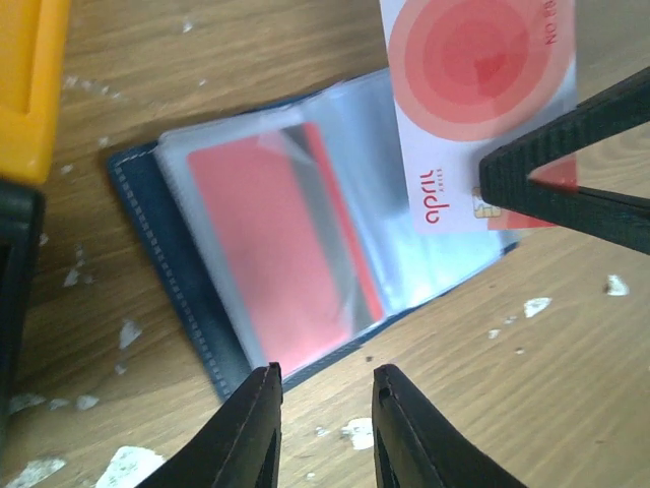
As far as I can tell, the spot at pixel (384, 331) is 17 centimetres from the camera.
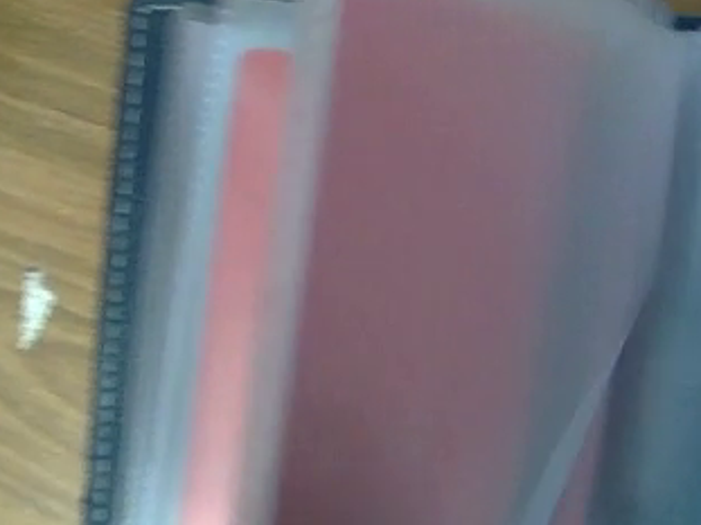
As far as I can tell, the spot at pixel (185, 73) is 13 centimetres from the camera.
